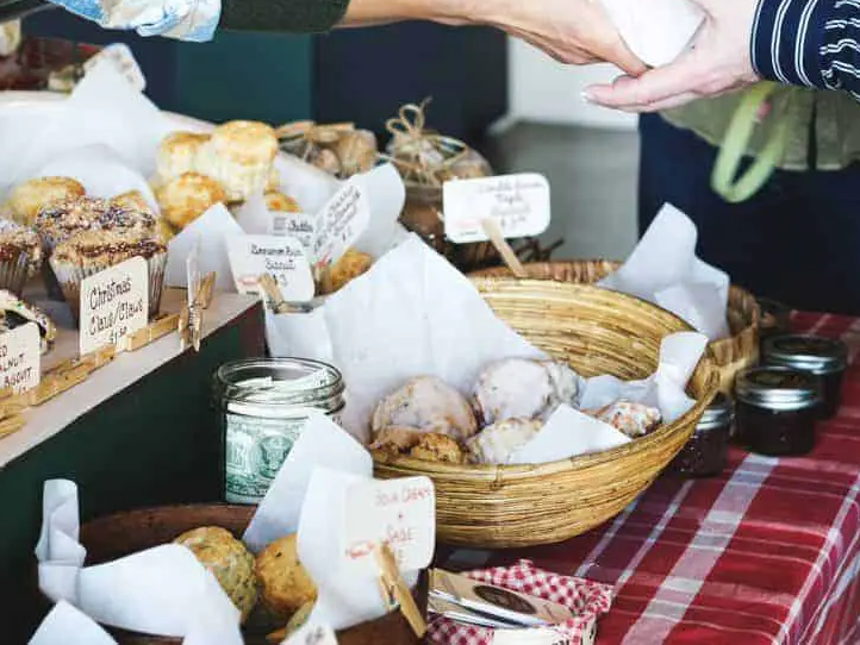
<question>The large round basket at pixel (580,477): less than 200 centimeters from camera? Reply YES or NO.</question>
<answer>YES</answer>
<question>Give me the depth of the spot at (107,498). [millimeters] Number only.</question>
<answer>1391</answer>
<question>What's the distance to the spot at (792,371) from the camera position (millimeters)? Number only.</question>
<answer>1710</answer>
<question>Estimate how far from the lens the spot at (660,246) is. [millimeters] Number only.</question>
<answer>1843</answer>
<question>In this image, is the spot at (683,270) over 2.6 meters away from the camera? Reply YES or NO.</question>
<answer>NO</answer>
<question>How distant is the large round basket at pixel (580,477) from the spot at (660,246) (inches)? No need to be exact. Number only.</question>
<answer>18</answer>
